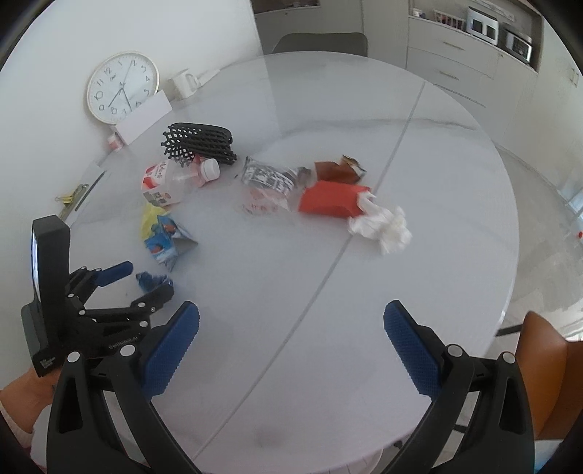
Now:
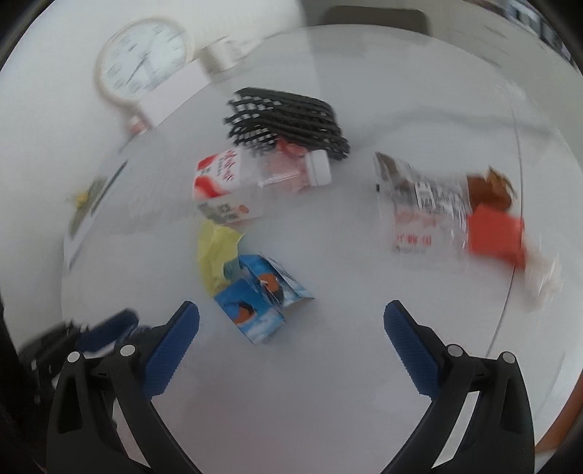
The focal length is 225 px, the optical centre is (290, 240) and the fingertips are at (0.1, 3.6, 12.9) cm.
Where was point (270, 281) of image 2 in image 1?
[169, 228]
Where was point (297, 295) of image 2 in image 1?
[182, 235]
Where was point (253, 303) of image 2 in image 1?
[163, 244]
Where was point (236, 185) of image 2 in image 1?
[162, 181]
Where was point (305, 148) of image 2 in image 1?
[206, 159]
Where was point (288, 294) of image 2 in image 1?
[177, 233]
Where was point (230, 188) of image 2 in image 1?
[160, 182]
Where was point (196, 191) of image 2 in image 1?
[143, 185]
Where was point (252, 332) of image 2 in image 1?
[159, 257]
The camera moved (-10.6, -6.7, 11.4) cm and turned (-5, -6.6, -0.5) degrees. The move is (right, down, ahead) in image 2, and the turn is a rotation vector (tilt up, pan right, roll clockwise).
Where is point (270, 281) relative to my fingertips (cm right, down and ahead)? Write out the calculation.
Same point in image 1: (169, 228)
Lens distortion: significant, but it mostly cancels in the depth
Without the rotation = (169, 228) rotated by (5, 6.6, 0.5) degrees = (200, 208)
Parallax in y = 208 − 281 = -73 px
Pixels from centre = 208 − 240 = -32 px
Depth = (focal length × move down − pixels from centre × move ahead) / parallax = (225 × (-6.7) − (-32) × 11.4) / (-73) = (-1507.5 − (-364.8)) / (-73) = -1142.7 / (-73) = 15.7 cm
Right of the camera = (x − centre x) × depth / focal length = (270 − 290) × 15.7 / 225 = -1.4 cm
Down from the camera = (y − centre y) × depth / focal length = (281 − 240) × 15.7 / 225 = 2.9 cm
Offset = (right, down, depth) − fingertips = (-1.4, 2.9, 15.7) − (0.1, 3.6, 12.9) = (-1.5, -0.7, 2.8) cm
Would closing now pinch that exact spot? no
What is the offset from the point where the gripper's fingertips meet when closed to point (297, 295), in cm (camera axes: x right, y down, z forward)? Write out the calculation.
Same point in image 1: (182, 235)
Lens distortion: too large to triangulate
Estimated depth ≈ 15.1 cm
Right of the camera = (x − centre x) × depth / focal length = (297 − 290) × 15.1 / 225 = 0.5 cm
Down from the camera = (y − centre y) × depth / focal length = (295 − 240) × 15.1 / 225 = 3.7 cm
Offset = (right, down, depth) − fingertips = (0.5, 3.7, 15.1) − (0.1, 3.6, 12.9) = (0.4, 0.1, 2.2) cm
Would closing now pinch that exact spot? no
